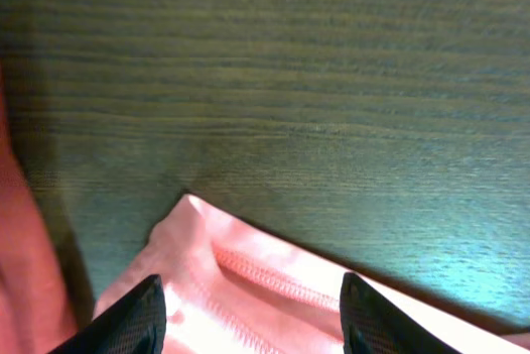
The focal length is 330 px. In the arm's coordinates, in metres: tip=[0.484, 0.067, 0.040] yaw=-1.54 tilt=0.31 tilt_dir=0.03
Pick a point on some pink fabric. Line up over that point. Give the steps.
Pink fabric: pixel (2, 315)
Where the gripper would land: (253, 238)
Gap right in the picture ≈ -0.095 m
Gap up in the picture ≈ -0.024 m
Picture right, in the arm's axes = (cos(yaw), sin(yaw)) = (cos(-1.54), sin(-1.54)) = (0.031, -1.000)
Picture up, in the arm's axes = (-sin(yaw), cos(yaw)) = (1.000, 0.031)
Move = gap right × picture right + gap up × picture up = -0.095 × (0.031, -1.000) + (-0.024) × (1.000, 0.031) = (-0.027, 0.094) m
New position = tip + move = (0.484, 0.067) + (-0.027, 0.094) = (0.457, 0.161) m
Distance to move = √((-0.027)² + 0.094²) = 0.098 m
Lined up before the move (within 0.02 m)? 0.098 ≥ 0.02, so no
